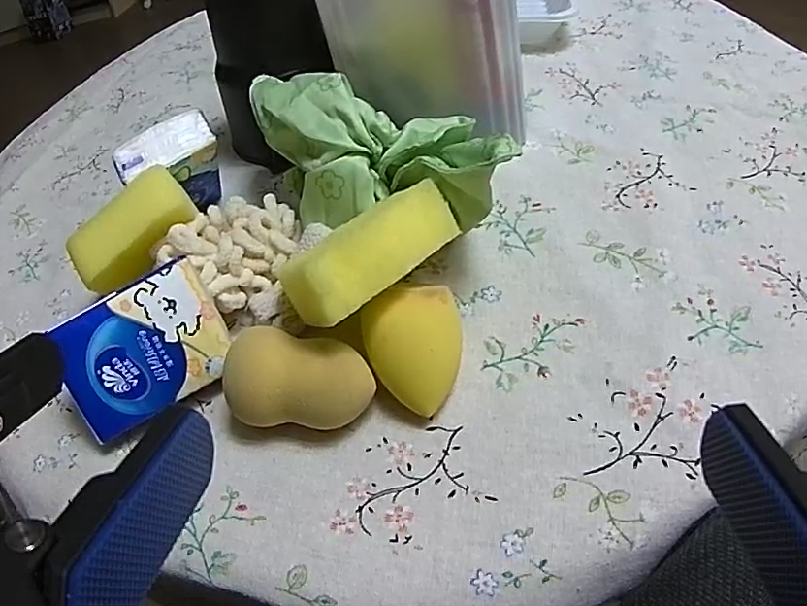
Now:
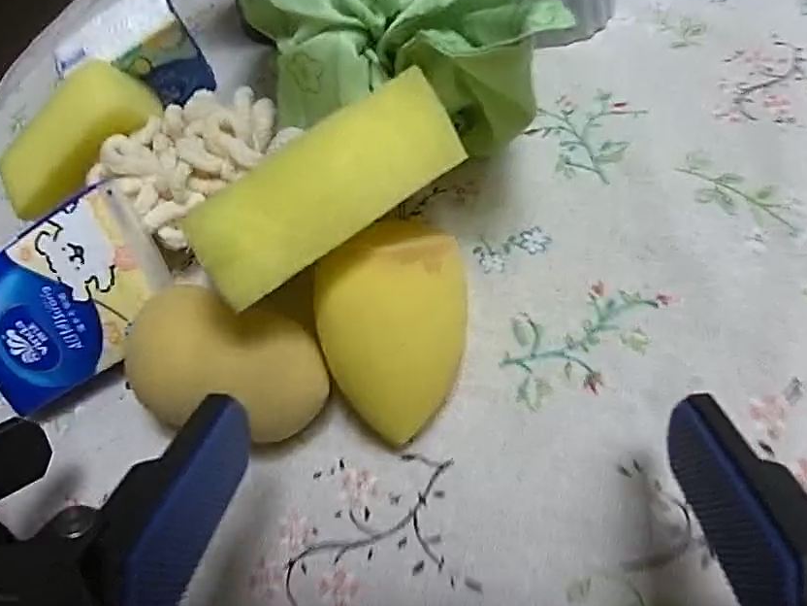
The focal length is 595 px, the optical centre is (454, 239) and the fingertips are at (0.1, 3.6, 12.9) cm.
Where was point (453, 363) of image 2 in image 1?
[455, 368]
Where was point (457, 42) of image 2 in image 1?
[442, 164]
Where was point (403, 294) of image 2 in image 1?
[432, 316]
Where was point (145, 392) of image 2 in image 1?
[239, 401]
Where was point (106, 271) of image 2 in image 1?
[193, 319]
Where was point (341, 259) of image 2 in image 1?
[384, 299]
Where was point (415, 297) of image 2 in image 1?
[439, 318]
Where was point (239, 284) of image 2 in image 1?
[331, 311]
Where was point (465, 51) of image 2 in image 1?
[449, 171]
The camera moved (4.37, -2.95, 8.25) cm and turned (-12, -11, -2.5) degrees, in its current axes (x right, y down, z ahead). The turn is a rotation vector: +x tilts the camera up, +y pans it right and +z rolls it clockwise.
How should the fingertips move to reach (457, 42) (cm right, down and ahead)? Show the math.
Same point in image 1: (442, 164)
Lens distortion: small
With the camera's turn undone = (442, 164) rotated by (12, 11, 2.5) degrees = (566, 31)
Disparity in x = 566 − 457 = 109 px
Pixels from centre = 566 − 454 = 112 px
Depth = (focal length × move right − pixels from centre × move ahead) ÷ disparity = (595 × 4.37 − 112 × 8.25) ÷ 109 = (2600.15 − 924) ÷ 109 = 1676.15 ÷ 109 = 15.4 cm
Right of the camera ≈ 0.1 cm
Down from the camera ≈ -5.3 cm
Offset = (right, down, depth) − fingertips = (0.1, -5.3, 15.4) − (0.1, 3.6, 12.9) = (0.0, -8.9, 2.5) cm
Between the fingers? no
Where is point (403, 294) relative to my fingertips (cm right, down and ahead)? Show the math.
Same point in image 1: (432, 316)
Lens distortion: small
With the camera's turn undone = (432, 316) rotated by (12, 11, 2.5) degrees = (547, 192)
Disparity in x = 547 − 403 = 144 px
Pixels from centre = 547 − 454 = 93 px
Depth = (focal length × move right − pixels from centre × move ahead) ÷ disparity = (595 × 4.37 − 93 × 8.25) ÷ 144 = (2600.15 − 767.25) ÷ 144 = 1832.9 ÷ 144 = 12.7 cm
Right of the camera = (x − centre x) × depth ÷ focal length = (403 − 454) × 12.7 ÷ 595 = -1.1 cm
Down from the camera = (y − centre y) × depth ÷ focal length = (294 − 239) × 12.7 ÷ 595 = 1.2 cm
Offset = (right, down, depth) − fingertips = (-1.1, 1.2, 12.7) − (0.1, 3.6, 12.9) = (-1.2, -2.4, -0.2) cm
Between the fingers? no
